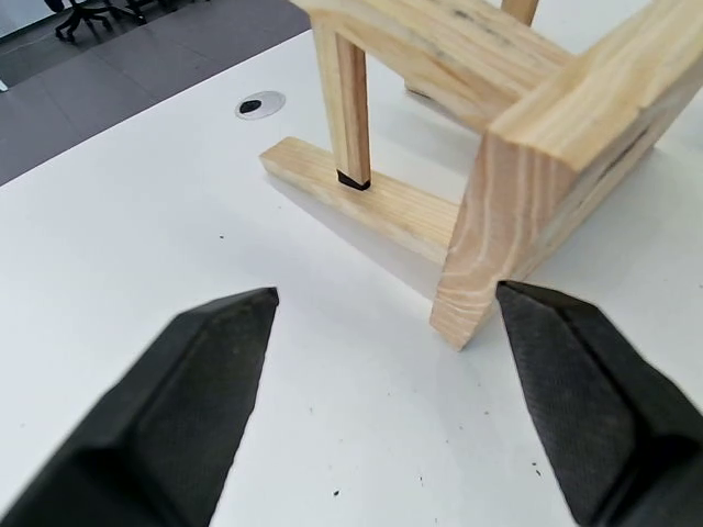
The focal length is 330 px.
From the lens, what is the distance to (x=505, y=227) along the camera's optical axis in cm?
11.7

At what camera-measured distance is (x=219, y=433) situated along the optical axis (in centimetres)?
6.8

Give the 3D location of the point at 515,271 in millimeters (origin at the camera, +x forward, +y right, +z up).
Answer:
(135, 59, 4)

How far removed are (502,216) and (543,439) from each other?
71mm

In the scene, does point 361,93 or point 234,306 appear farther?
point 361,93

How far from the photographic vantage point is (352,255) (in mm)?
253

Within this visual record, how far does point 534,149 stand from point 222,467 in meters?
0.108

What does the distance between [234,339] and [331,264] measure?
17.9cm

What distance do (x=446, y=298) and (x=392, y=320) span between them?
50mm

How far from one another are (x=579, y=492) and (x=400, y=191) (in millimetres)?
231

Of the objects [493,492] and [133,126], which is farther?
[133,126]

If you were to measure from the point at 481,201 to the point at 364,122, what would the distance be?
0.471ft

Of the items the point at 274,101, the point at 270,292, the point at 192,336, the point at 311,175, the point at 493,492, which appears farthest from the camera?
the point at 274,101

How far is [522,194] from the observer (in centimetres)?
10.3

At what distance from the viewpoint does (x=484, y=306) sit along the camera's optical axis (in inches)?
6.29

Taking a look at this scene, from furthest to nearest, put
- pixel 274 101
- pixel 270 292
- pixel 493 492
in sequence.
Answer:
pixel 274 101 → pixel 493 492 → pixel 270 292

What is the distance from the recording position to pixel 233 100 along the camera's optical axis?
0.402 m

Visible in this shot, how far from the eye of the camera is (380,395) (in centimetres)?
19.6

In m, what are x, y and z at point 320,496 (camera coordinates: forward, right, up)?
(0.171, -0.026, -0.111)

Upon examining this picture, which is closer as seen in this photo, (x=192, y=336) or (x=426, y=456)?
(x=192, y=336)

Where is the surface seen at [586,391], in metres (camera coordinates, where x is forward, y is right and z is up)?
(0.061, 0.039, -0.020)

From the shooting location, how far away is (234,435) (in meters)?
0.074

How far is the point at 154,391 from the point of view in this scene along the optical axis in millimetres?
53
